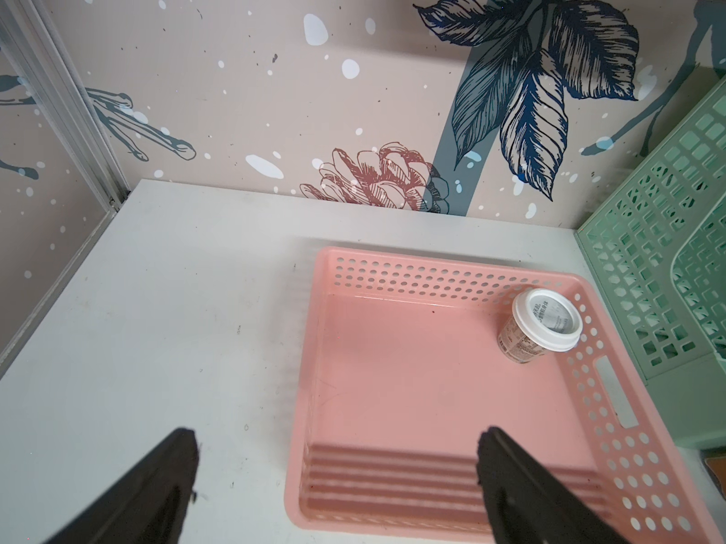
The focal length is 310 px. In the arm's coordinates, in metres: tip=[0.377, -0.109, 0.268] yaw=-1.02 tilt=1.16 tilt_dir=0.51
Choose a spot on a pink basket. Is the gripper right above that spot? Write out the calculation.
Pink basket: at (408, 380)
Spot straight below the gripper: (312, 503)
Error right in the image ≈ 0.110 m
Error up in the image ≈ 0.112 m
Image right, in the arm's axes = (cos(yaw), sin(yaw)) = (cos(-1.02), sin(-1.02)) = (0.523, -0.852)
Image up, in the arm's axes = (-sin(yaw), cos(yaw)) = (0.852, 0.523)
Move = error right · image right + error up · image up = 0.110 · (0.523, -0.852) + 0.112 · (0.852, 0.523) = (0.153, -0.035) m
Goal = tip + move = (0.377, -0.109) + (0.153, -0.035) = (0.530, -0.144) m
Distance to move = √(0.153² + (-0.035)²) = 0.157 m
Lined up (within 0.02 m)? 0.157 ≥ 0.02, so no
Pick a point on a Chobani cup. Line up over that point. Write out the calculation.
Chobani cup: at (544, 323)
Spot straight below the gripper: (312, 503)
Error right in the image ≈ 0.255 m
Error up in the image ≈ 0.152 m
Image right, in the arm's axes = (cos(yaw), sin(yaw)) = (cos(-1.02), sin(-1.02)) = (0.523, -0.852)
Image up, in the arm's axes = (-sin(yaw), cos(yaw)) = (0.852, 0.523)
Move = error right · image right + error up · image up = 0.255 · (0.523, -0.852) + 0.152 · (0.852, 0.523) = (0.263, -0.138) m
Goal = tip + move = (0.377, -0.109) + (0.263, -0.138) = (0.640, -0.247) m
Distance to move = √(0.263² + (-0.138)²) = 0.297 m
Lined up before moving (within 0.02 m)? 0.297 ≥ 0.02, so no
